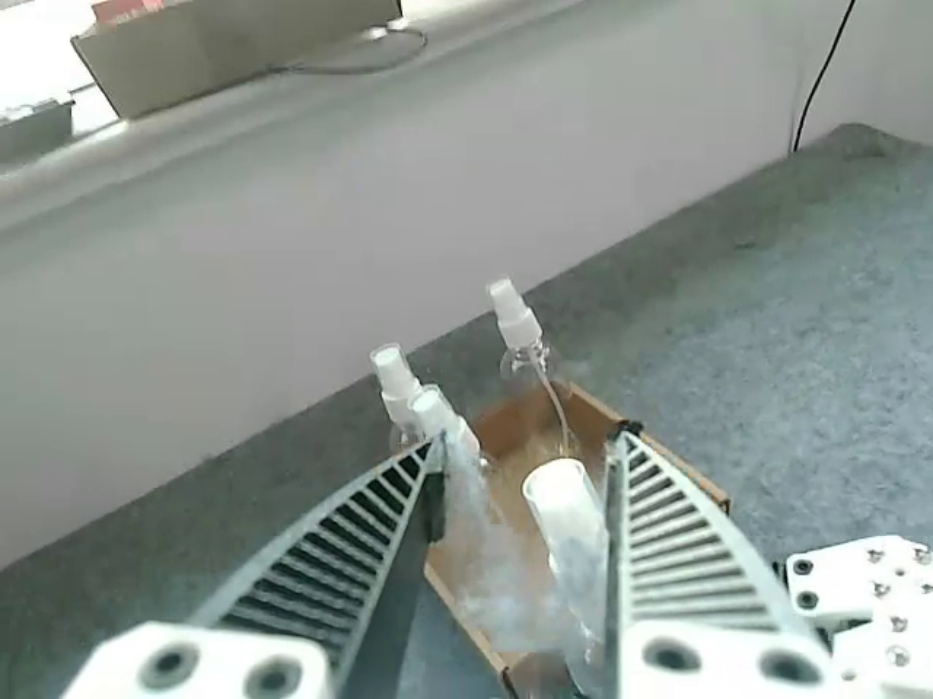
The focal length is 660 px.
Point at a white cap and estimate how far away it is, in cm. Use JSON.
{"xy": [519, 328], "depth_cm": 38.4}
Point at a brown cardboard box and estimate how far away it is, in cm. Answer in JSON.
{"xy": [166, 57], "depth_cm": 38.0}
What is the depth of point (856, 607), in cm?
17.2
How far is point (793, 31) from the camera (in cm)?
64.5
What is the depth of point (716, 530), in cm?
9.6
